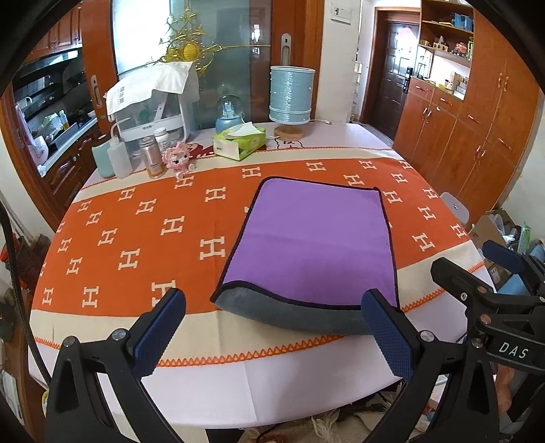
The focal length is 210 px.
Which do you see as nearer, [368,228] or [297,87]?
[368,228]

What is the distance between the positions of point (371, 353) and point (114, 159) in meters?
0.761

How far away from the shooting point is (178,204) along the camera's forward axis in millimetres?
436

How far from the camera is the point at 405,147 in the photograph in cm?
181.4

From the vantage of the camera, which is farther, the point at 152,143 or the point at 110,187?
the point at 110,187

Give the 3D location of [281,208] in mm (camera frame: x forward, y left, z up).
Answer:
(425, -21, 47)

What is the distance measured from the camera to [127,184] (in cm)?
49.8

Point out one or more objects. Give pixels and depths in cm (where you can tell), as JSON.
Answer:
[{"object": "orange patterned tablecloth", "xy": [136, 232], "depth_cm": 38.2}, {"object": "purple towel", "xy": [317, 242], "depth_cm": 37.0}, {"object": "white appliance", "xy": [153, 102], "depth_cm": 50.6}, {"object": "grey band", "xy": [293, 314]}, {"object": "pink toy", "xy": [177, 160], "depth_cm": 47.5}, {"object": "blue lamp", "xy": [291, 95], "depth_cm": 52.5}]

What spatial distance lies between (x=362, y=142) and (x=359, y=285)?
58.3 centimetres

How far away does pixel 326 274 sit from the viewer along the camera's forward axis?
0.327m

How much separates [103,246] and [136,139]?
1.343 feet

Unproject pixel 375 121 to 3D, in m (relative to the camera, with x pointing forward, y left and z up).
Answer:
(2.740, -1.689, 1.761)

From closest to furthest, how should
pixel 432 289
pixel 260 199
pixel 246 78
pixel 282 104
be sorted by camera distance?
pixel 432 289 < pixel 260 199 < pixel 282 104 < pixel 246 78

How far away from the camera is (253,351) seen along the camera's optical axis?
251mm

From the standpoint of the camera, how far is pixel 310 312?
10.99 inches

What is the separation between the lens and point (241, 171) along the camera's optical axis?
0.521 m

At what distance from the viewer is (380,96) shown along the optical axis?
2.441m

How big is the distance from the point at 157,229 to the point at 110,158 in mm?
337
